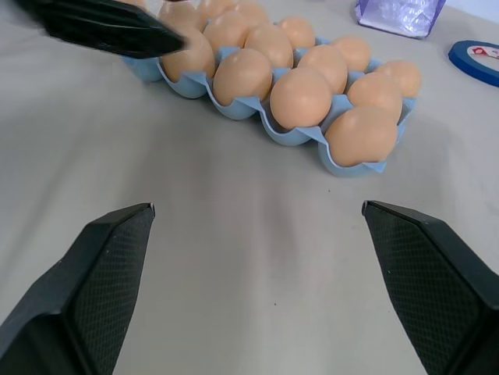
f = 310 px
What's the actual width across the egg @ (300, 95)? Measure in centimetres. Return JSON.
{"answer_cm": 4.2}
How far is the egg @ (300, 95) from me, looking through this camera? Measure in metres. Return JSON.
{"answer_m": 0.206}
